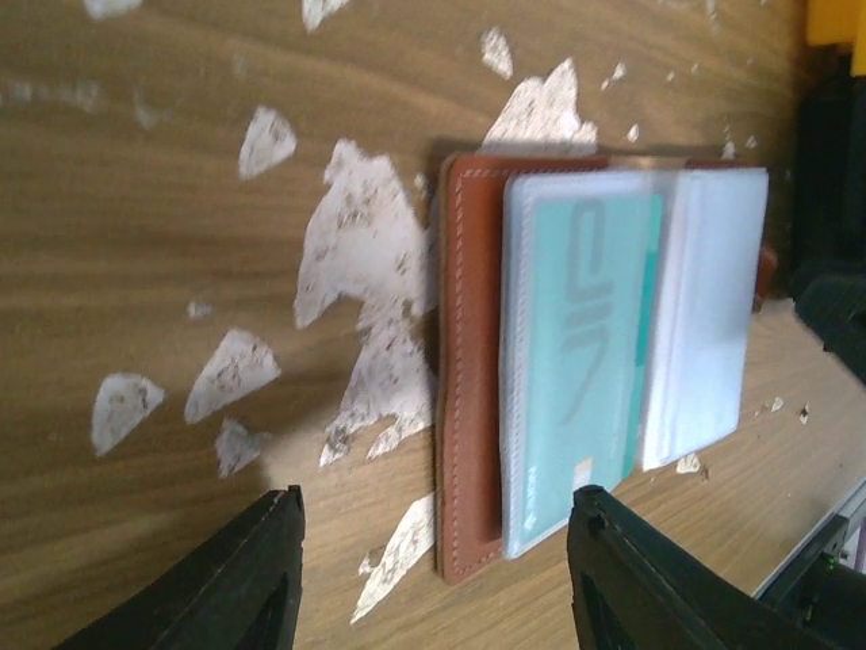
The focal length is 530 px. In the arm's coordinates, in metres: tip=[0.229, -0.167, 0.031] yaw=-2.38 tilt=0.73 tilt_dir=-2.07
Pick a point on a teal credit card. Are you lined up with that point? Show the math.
Teal credit card: at (582, 230)
Going straight down, the gripper lands at: (363, 473)
Gap right in the image: about 0.052 m
Gap up in the image: about 0.049 m
Image right, in the arm's axes = (cos(yaw), sin(yaw)) = (cos(-2.38), sin(-2.38)) = (-0.724, -0.690)
Image up, in the arm's axes = (-sin(yaw), cos(yaw)) = (0.690, -0.724)
Move = gap right * image right + gap up * image up = 0.052 * (-0.724, -0.690) + 0.049 * (0.690, -0.724) = (-0.004, -0.071) m
Goal = tip + move = (0.229, -0.167) + (-0.004, -0.071) = (0.225, -0.238) m
Distance to move = sqrt((-0.004)^2 + (-0.071)^2) = 0.071 m
Lined up (within 0.02 m)? 0.071 >= 0.02, so no
